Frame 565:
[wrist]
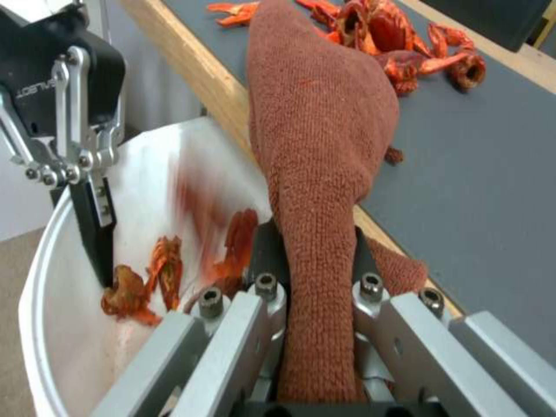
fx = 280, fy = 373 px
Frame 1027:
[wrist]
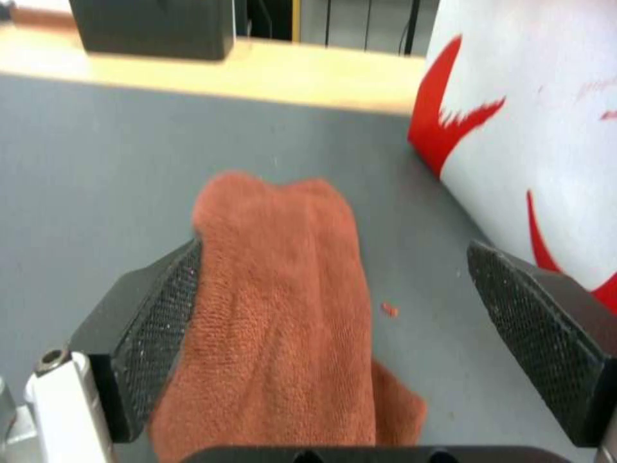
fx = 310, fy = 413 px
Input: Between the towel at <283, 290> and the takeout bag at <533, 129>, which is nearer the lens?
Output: towel
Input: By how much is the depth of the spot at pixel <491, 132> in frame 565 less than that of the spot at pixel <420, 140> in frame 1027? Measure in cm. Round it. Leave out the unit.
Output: 5
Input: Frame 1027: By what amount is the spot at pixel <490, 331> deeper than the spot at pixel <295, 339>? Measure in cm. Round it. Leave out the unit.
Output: 4
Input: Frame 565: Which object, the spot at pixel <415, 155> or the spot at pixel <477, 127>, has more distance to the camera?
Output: spot at pixel <477, 127>
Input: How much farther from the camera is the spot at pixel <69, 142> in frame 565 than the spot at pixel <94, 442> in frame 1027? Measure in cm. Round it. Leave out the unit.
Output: 12
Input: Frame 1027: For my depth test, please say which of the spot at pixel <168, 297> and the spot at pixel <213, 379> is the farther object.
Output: spot at pixel <213, 379>
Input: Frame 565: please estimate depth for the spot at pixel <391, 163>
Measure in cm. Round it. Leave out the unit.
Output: 21
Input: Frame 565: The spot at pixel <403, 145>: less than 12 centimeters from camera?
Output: No.
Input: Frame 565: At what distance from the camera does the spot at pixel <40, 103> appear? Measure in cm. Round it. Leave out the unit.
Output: 18
